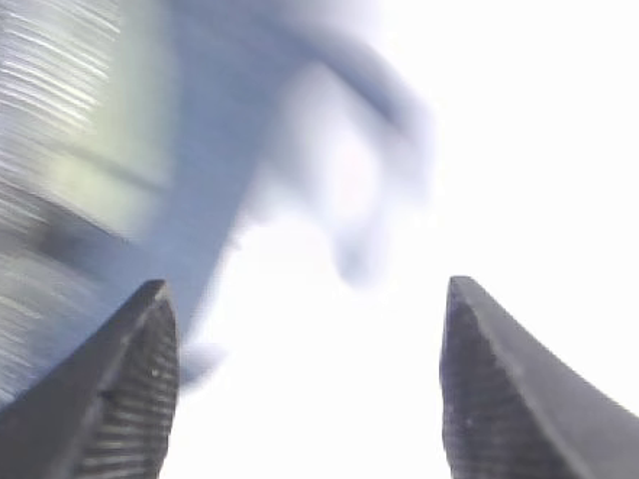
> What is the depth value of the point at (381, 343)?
33.3 cm.
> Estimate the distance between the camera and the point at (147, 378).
10.2 cm.
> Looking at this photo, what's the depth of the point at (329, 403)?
34.5 cm.
